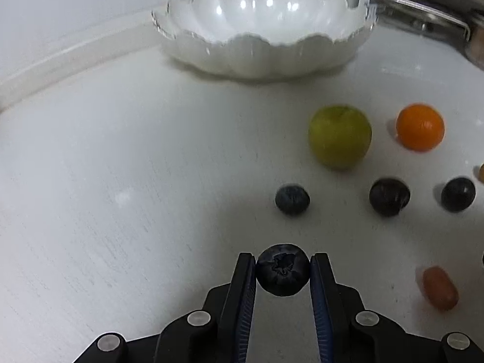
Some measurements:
- If a robot told to pick up whichever of the green fruit at (338, 131) or the orange at (420, 125) is on the right grabbed the wrong one, which did it grab?
= the green fruit
- Because of the orange at (420, 125), which side of the frame is the risky lane, left or right?
= right
